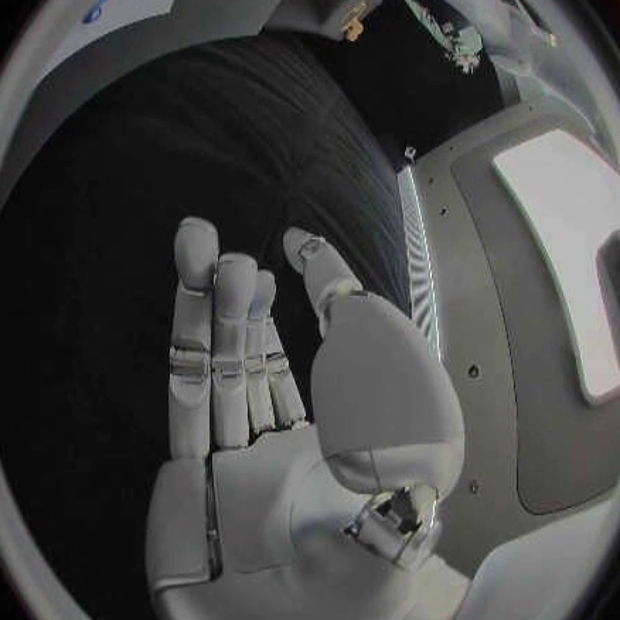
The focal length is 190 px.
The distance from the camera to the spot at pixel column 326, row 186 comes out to 3.6 ft.
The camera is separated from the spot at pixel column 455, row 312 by 4.5 ft.
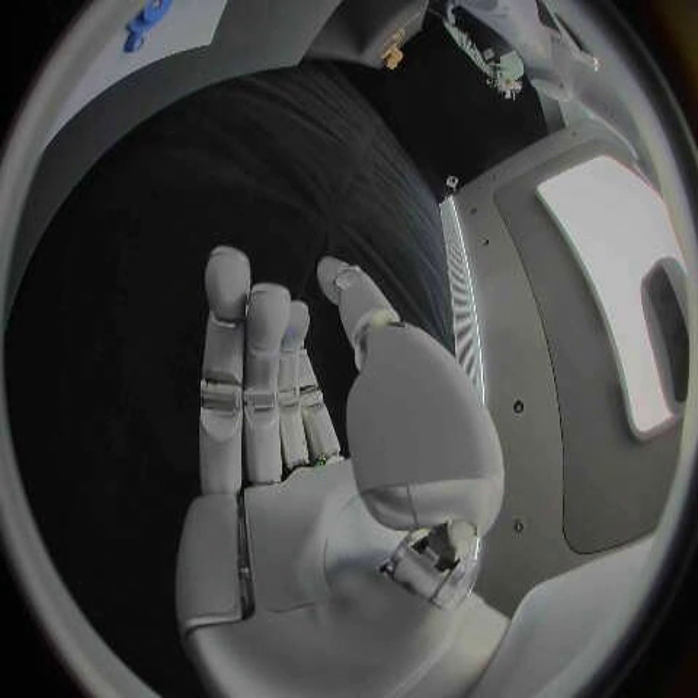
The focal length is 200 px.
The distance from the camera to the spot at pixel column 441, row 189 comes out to 8.0 ft.
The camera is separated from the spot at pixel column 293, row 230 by 2.4 ft.
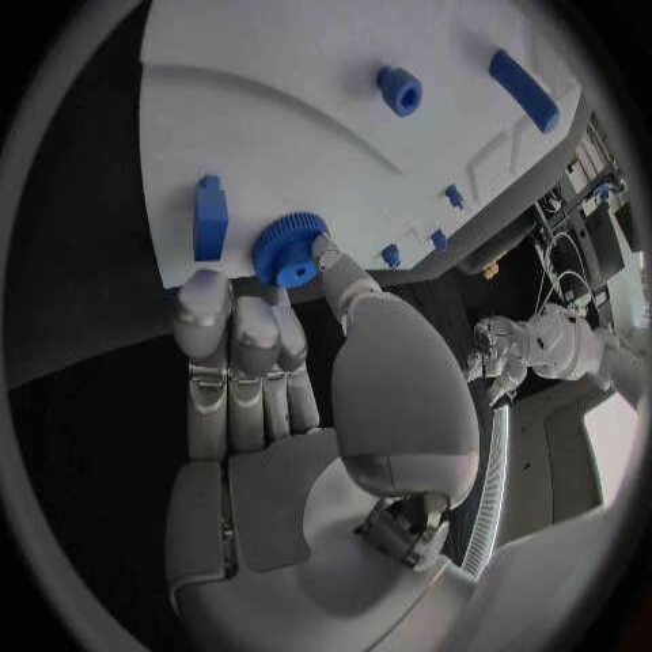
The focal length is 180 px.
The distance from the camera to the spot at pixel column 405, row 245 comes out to 0.7 ft.
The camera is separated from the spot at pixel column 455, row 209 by 0.6 ft.
